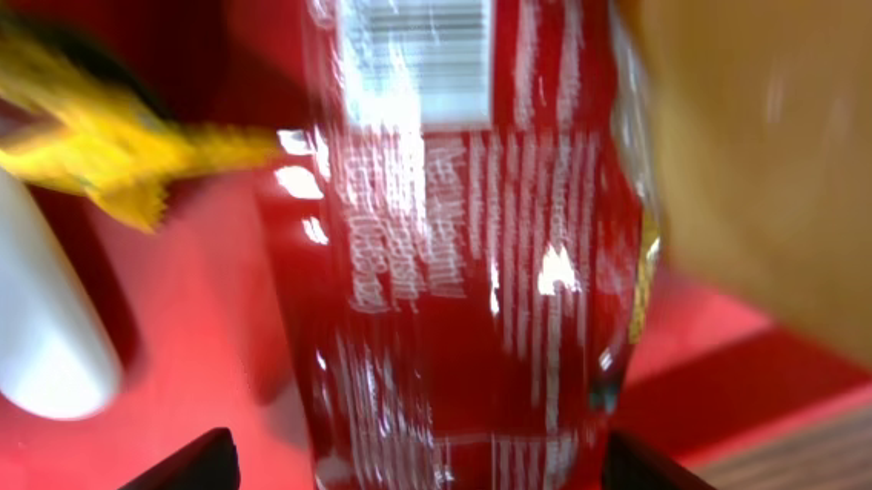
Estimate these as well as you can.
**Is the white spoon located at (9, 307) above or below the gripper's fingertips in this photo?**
Above.

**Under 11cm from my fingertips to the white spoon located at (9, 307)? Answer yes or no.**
Yes.

